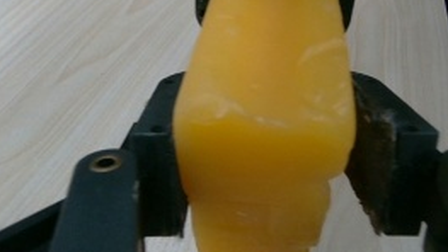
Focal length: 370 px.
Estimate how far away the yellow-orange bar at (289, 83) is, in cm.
6.9
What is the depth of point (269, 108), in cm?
6.6
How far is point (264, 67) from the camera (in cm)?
7.2
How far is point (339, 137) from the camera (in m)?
0.06
